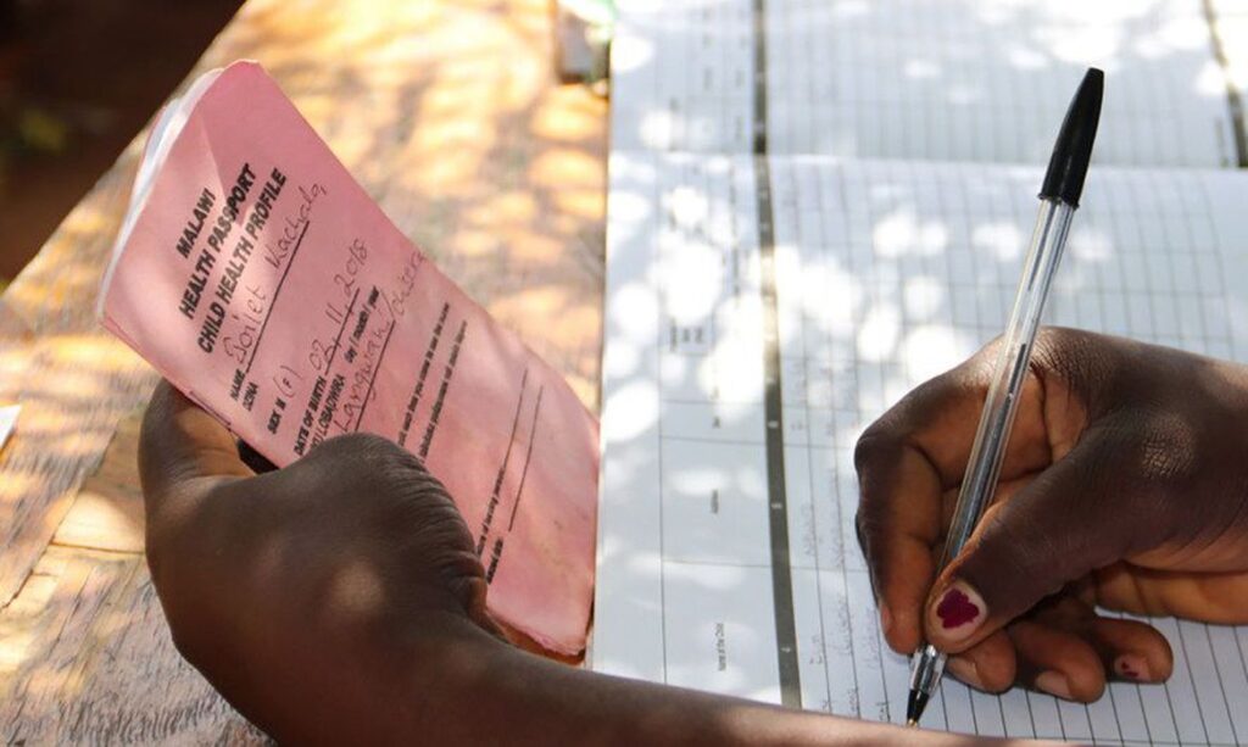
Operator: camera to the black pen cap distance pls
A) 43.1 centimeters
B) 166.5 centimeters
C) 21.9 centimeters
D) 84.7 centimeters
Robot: A
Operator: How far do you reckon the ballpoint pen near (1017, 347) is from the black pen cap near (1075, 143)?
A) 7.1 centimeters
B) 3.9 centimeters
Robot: B
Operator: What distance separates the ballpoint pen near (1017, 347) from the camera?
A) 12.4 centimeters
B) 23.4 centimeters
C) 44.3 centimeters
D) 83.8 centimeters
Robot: C
